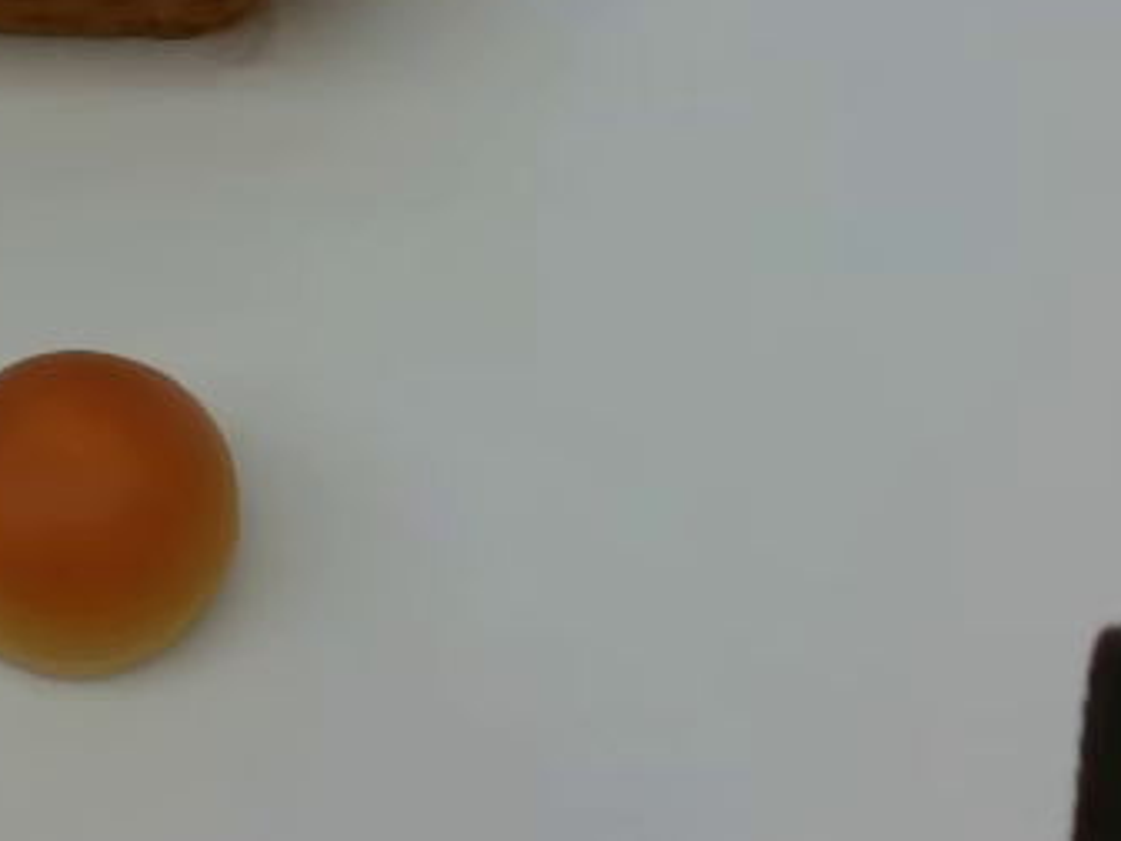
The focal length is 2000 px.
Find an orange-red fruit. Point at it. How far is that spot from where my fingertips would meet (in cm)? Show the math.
Where the fingertips would meet: pixel (400, 749), depth ≈ 12.0 cm
Orange-red fruit: pixel (81, 508), depth ≈ 39.3 cm
Ahead = object depth - fingertip depth = 39.3 - 12.0 = 27.3 cm
Right of the fingertips ≈ -5.2 cm
Down from the fingertips ≈ 2.3 cm
Distance = sqrt(ahead^2 + right^2 + down^2) = sqrt(27.3^2 + (-5.2)^2 + 2.3^2) = 27.9 cm
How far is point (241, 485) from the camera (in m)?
0.454
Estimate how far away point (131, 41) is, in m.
0.552
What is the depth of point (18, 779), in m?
0.405
